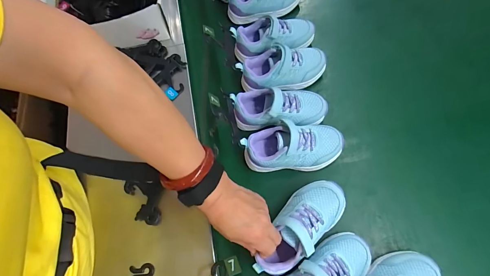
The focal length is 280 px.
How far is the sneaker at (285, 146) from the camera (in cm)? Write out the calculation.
Opposite edges: (240, 143), (343, 140)
Physical span across the line of sight ~ 17.2 cm
Span in pixels = sqrt((343 - 240)**2 + (143 - 140)**2) = 103 px
Distance = focal length * physical span / span in pixels = 280 * 17.2 / 103 = 46.8 cm
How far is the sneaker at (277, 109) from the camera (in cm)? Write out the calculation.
Opposite edges: (233, 111), (326, 102)
Physical span across the line of sight ~ 16.5 cm
Span in pixels = sqrt((326 - 233)**2 + (111 - 102)**2) = 93 px
Distance = focal length * physical span / span in pixels = 280 * 16.5 / 93 = 49.7 cm
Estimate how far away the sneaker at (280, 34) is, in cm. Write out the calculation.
Opposite edges: (234, 46), (314, 27)
Physical span across the line of sight ~ 16.1 cm
Span in pixels = sqrt((314 - 234)**2 + (46 - 27)**2) = 82 px
Distance = focal length * physical span / span in pixels = 280 * 16.1 / 82 = 55.0 cm
